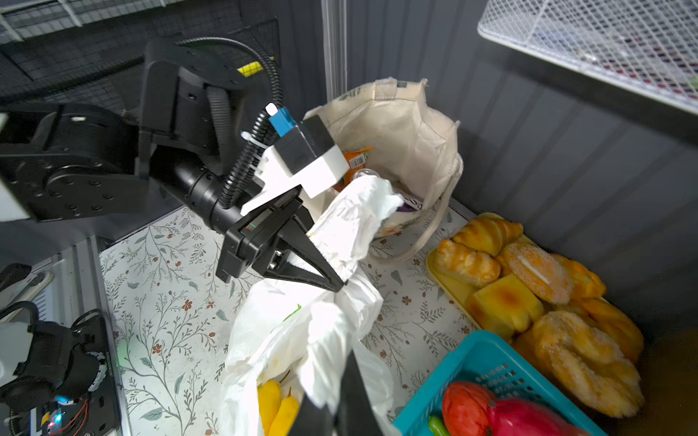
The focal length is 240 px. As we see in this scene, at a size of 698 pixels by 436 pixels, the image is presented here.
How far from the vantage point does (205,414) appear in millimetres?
381

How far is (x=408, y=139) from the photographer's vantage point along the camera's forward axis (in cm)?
49.4

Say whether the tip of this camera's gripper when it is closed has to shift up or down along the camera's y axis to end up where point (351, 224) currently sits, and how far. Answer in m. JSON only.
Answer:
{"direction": "up", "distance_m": 0.041}

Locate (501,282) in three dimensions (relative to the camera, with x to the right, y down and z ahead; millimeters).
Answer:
(287, 114, 425)

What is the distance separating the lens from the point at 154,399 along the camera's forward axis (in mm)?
395

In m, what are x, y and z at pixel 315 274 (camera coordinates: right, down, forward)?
(-0.021, 0.056, 0.239)

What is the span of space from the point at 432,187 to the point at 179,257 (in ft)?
1.760

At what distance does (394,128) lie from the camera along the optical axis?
49.7cm

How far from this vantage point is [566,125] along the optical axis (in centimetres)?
37.5

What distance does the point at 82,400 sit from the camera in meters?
0.389

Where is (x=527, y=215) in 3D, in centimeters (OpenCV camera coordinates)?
(38.7, 0.6, 49.3)

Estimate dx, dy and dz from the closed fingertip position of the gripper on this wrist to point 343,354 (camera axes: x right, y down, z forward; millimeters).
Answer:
(3, -7, -13)

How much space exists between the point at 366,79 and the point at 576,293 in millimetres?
630

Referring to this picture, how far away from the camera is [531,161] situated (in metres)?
0.439

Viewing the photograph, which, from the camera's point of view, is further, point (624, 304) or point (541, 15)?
point (624, 304)

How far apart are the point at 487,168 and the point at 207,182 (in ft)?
1.735

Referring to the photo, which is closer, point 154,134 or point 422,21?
point 154,134

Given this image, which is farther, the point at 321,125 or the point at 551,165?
the point at 551,165

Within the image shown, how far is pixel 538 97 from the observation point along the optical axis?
0.387 meters

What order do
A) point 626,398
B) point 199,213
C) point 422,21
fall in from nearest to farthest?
1. point 199,213
2. point 626,398
3. point 422,21

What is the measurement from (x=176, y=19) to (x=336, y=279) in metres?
0.530

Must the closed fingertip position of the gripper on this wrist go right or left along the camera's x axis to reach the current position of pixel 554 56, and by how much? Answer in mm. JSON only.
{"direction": "right", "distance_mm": 222}

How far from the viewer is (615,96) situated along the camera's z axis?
32.1 cm

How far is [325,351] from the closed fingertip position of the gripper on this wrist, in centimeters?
1.7

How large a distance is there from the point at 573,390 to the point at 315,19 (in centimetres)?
80.8

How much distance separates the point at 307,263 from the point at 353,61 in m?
0.625

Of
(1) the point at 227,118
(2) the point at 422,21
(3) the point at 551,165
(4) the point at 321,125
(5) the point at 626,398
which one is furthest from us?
(2) the point at 422,21
